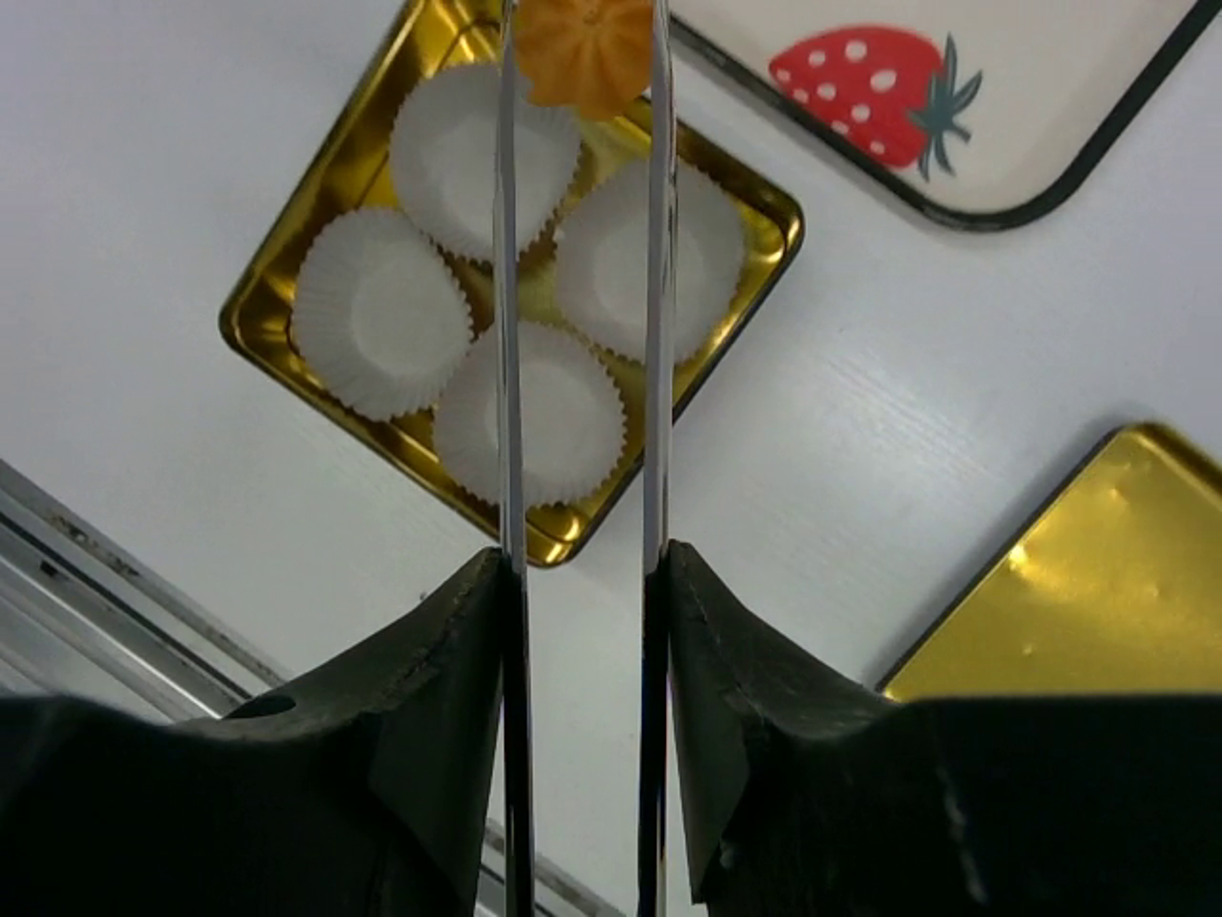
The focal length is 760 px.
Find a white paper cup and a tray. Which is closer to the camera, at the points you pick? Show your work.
White paper cup: at (379, 304), depth ~ 33.5 cm
Tray: at (434, 33), depth ~ 29.3 cm
Compare the depths: 29.3 < 33.5
Closer to the camera: tray
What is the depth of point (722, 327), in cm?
29.3
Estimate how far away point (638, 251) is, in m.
0.31
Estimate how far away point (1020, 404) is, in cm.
31.3
